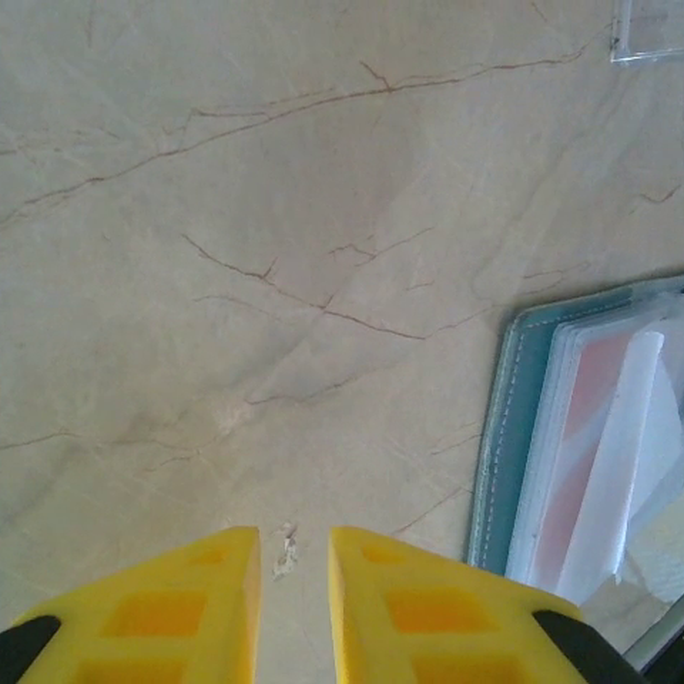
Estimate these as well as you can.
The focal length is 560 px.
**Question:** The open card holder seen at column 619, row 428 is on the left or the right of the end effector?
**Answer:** right

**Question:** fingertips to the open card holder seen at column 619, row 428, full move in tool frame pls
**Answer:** right: 3.8 inches; down: 0.9 inches; forward: 2.7 inches

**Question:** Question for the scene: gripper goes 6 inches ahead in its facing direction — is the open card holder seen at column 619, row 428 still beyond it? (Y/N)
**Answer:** N

